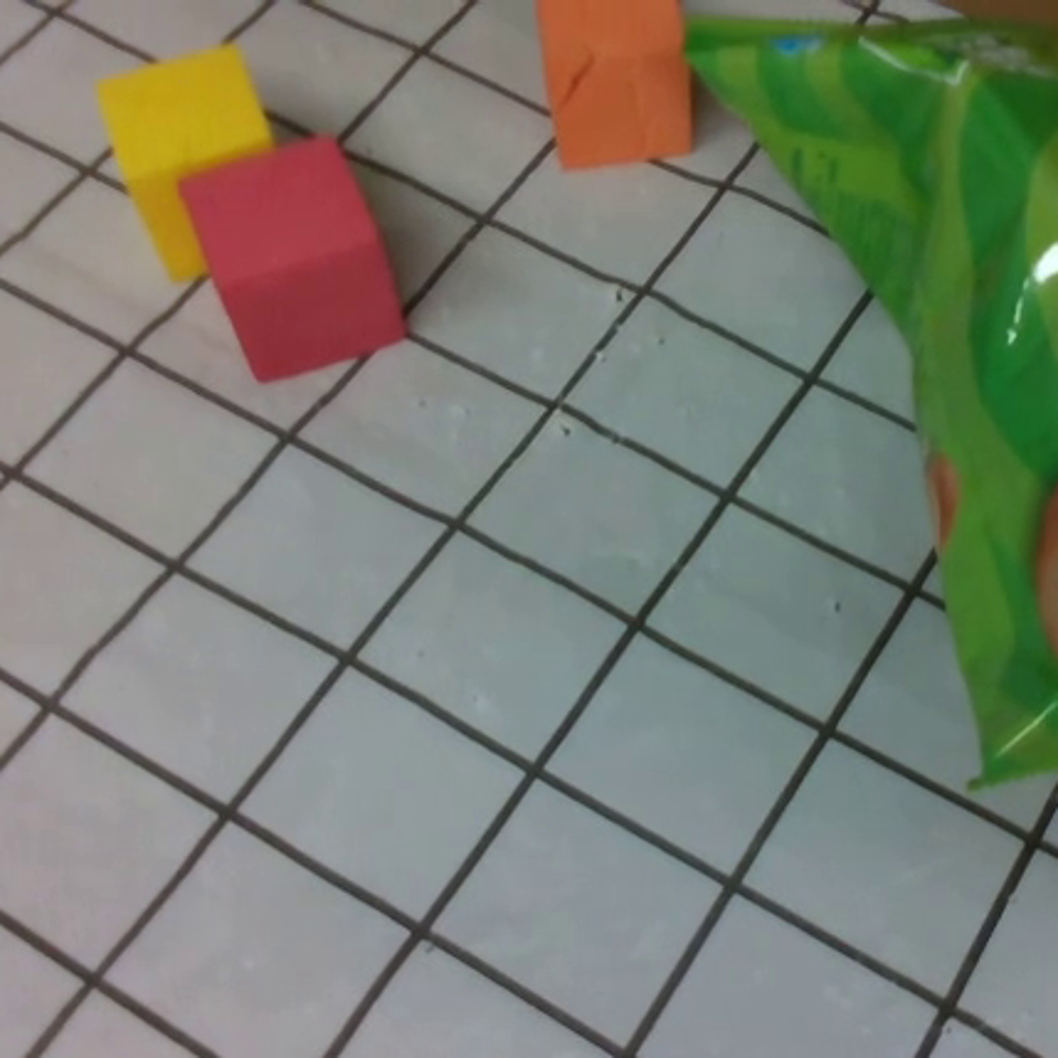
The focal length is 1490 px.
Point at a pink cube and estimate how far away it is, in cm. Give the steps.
Position in the image: (289, 235)
Opposite edges: (218, 287), (376, 229)
Span in pixels = sqrt((376 - 218)^2 + (287 - 229)^2) = 168 px
Physical span ≈ 3.5 cm
Depth = focal length * physical span / span in pixels = 1490 * 3.5 / 168 = 31.0 cm
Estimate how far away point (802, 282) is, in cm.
36.4
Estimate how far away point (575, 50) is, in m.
0.351
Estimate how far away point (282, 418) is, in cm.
34.4
